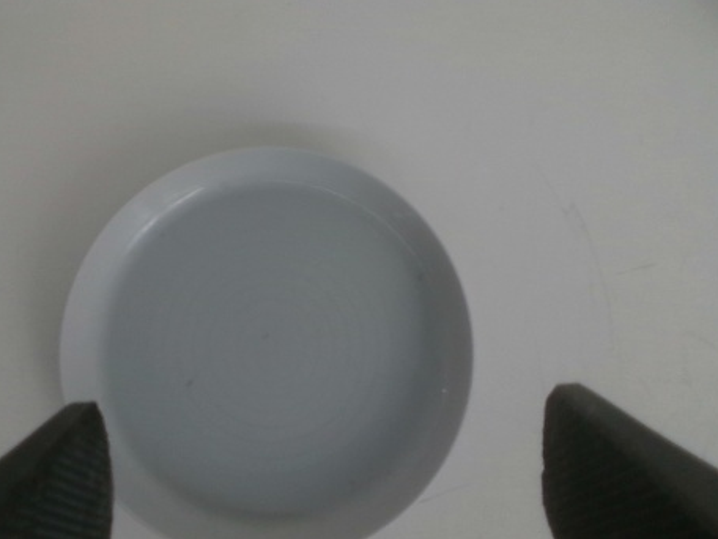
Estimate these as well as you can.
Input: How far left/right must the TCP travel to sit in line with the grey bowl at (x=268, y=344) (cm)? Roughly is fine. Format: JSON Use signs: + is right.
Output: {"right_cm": -2}
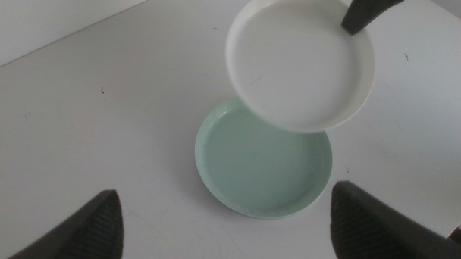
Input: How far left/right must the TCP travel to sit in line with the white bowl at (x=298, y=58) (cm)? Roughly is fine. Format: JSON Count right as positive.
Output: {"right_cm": 9}
